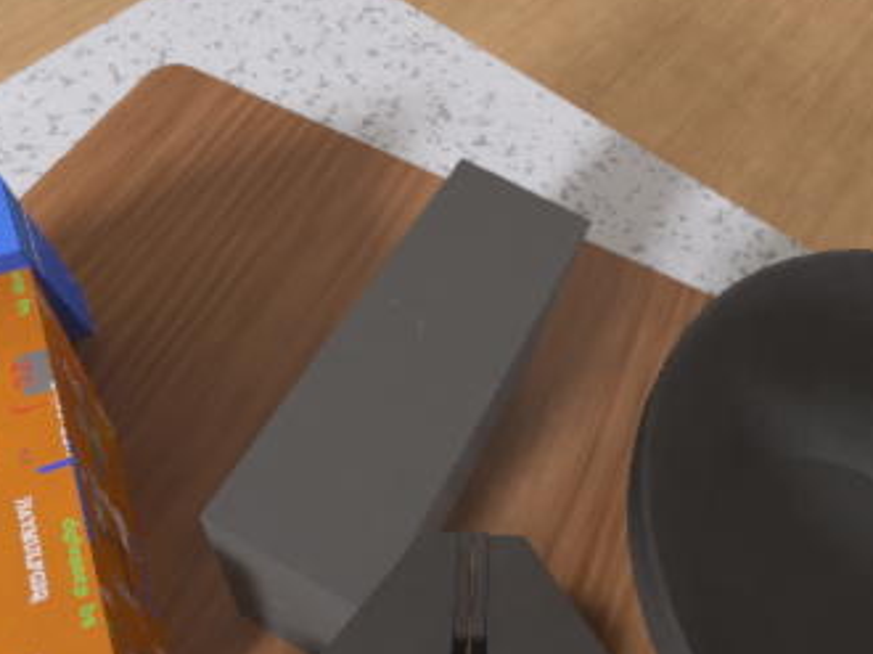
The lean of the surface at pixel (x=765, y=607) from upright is 90 degrees.
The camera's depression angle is 59 degrees.
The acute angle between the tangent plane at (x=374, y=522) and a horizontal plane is 0 degrees.
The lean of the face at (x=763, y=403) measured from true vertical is 40 degrees.
